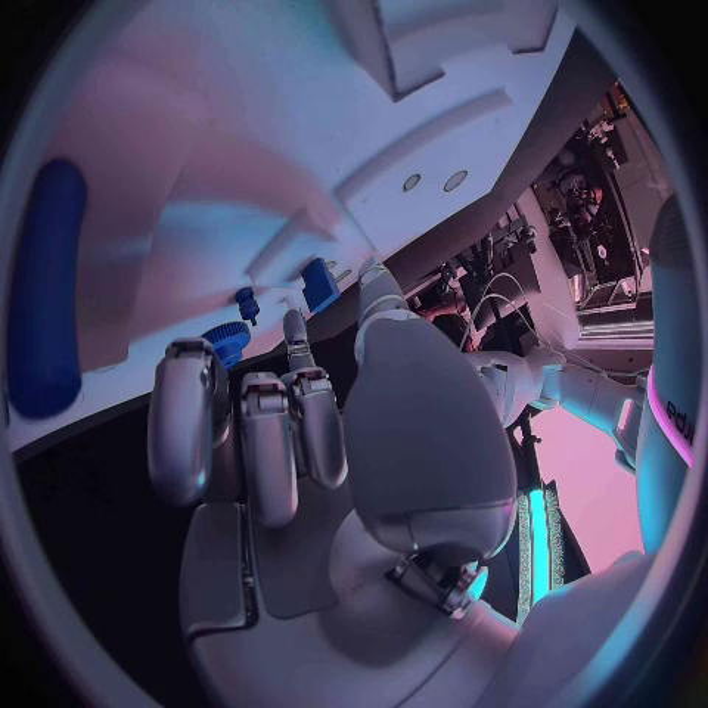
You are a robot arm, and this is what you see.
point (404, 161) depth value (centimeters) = 8.2
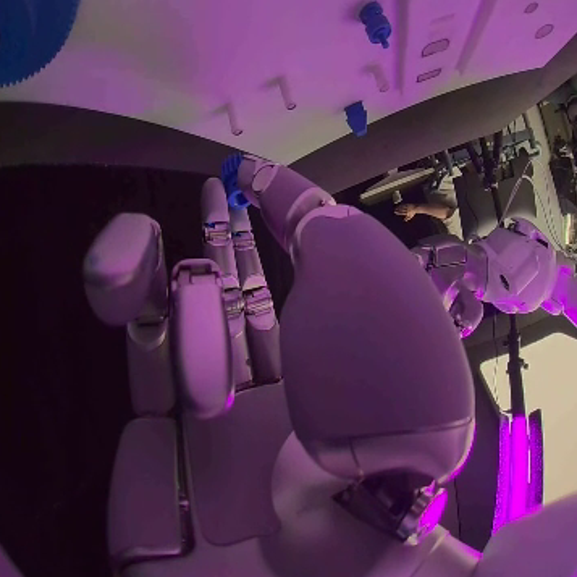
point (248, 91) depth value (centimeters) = 12.4
